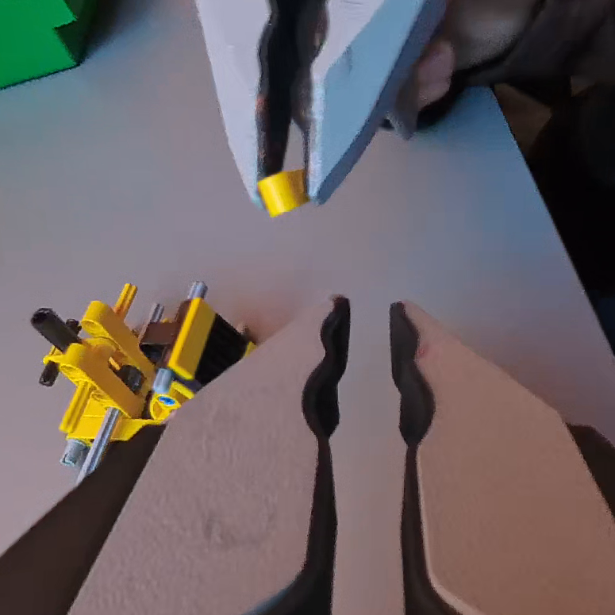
Depth reading at the smooth grey table near column 24, row 220? Report lengths in m. Answer in JSON.
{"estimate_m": 0.327}
Is point column 405, row 167 more than 0.4 meters from where the picture was taken? Answer in JSON.
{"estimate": false}
Of point column 404, row 163 and point column 113, row 356, which is a longer way from the camera? Answer in JSON.
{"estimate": "point column 404, row 163"}
